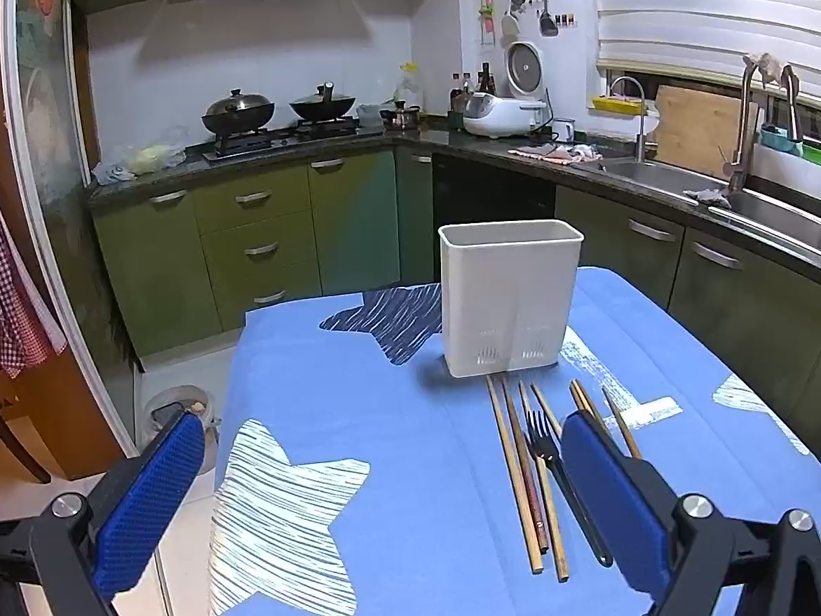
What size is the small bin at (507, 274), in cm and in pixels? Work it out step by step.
Real size ≈ 16.5 cm
Edge pixels: (510, 223), (516, 369)
Size in the image = √((516 - 510)² + (369 - 223)²) = 146 px
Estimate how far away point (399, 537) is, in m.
0.30
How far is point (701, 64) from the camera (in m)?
1.02
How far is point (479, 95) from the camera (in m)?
1.56
